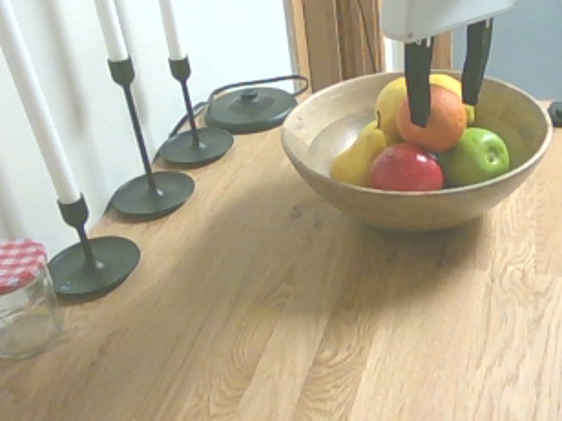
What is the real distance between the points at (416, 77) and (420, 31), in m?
0.06
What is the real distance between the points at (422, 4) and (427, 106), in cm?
11.3
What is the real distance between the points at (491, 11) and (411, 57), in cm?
11.4
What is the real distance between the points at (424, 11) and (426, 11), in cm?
0.3
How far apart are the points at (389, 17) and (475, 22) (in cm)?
14.3
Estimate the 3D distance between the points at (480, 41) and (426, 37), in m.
0.10
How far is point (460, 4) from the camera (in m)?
0.72
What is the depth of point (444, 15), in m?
0.70
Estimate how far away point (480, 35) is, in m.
0.78
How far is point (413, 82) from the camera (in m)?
0.73
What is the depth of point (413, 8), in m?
0.66
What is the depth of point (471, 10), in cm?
73.3
